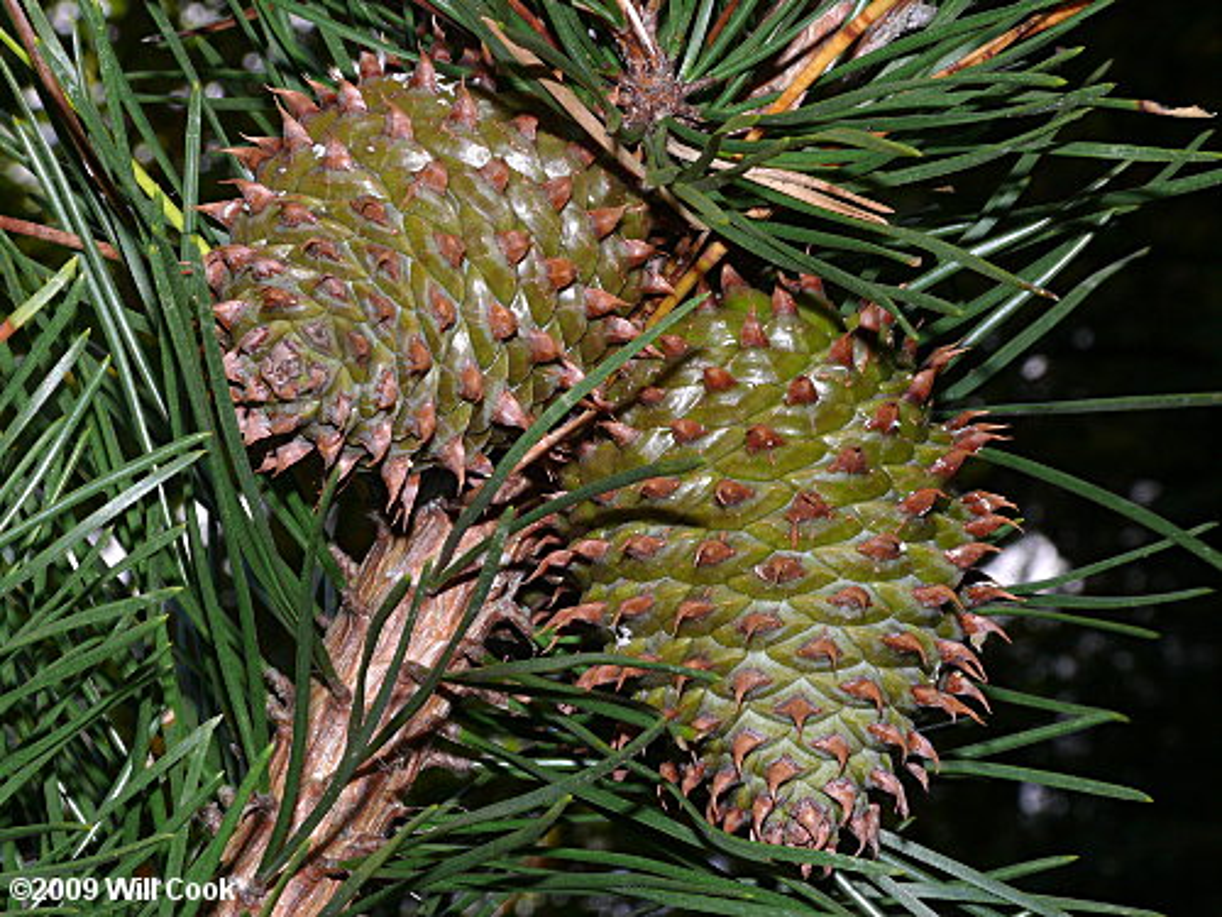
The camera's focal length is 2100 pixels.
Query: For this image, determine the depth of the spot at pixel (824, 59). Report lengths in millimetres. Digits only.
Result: 296
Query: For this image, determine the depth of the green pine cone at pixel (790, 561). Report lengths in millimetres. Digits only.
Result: 282
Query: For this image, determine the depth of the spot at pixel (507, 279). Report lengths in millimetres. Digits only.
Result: 276
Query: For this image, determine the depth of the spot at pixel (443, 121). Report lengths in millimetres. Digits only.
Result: 283
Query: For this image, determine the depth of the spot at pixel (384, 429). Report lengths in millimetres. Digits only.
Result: 273
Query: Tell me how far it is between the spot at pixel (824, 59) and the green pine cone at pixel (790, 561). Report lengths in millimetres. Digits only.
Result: 72
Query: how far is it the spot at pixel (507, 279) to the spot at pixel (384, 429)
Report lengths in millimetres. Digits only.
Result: 25
